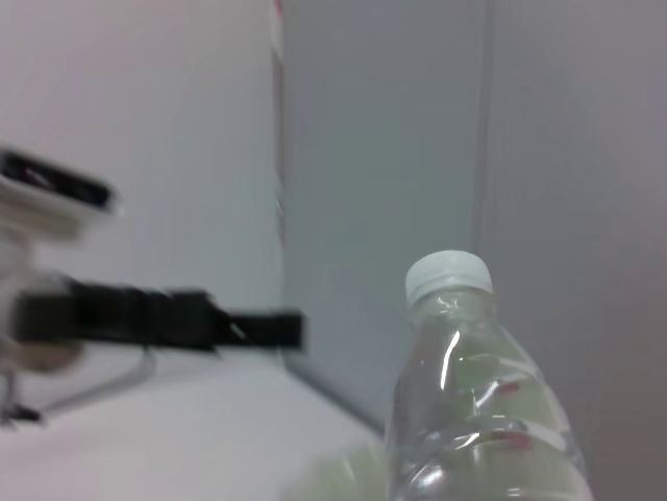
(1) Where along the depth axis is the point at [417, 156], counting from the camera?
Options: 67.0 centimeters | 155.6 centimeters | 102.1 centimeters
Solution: 67.0 centimeters
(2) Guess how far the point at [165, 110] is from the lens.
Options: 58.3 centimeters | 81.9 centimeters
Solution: 81.9 centimeters
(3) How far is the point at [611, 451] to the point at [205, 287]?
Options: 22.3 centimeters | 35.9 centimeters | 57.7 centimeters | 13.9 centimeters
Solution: 57.7 centimeters
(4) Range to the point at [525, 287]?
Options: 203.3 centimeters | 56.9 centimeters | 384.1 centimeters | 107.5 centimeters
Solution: 56.9 centimeters
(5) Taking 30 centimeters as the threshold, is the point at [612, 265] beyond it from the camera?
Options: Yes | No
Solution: Yes
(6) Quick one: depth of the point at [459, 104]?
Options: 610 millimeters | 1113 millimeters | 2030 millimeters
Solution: 610 millimeters
